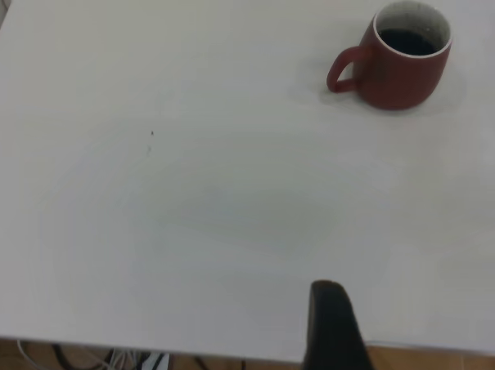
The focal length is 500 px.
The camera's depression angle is 63 degrees.
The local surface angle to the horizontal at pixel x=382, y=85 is 90 degrees.
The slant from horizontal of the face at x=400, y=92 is 89 degrees.
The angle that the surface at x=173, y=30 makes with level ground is 0 degrees.
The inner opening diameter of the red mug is 0.072 m.
